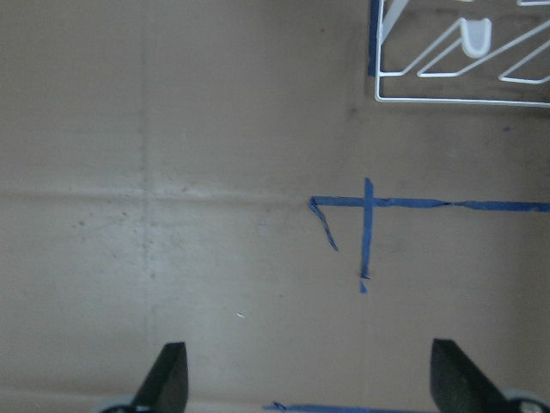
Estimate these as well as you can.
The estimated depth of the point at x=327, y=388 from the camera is 46 centimeters.
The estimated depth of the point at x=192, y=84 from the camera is 44 centimeters.
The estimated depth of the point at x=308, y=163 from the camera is 44 centimeters.
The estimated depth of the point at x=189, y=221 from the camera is 46 centimeters.
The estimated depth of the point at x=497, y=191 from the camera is 43 centimeters.
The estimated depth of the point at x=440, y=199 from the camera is 44 centimeters.
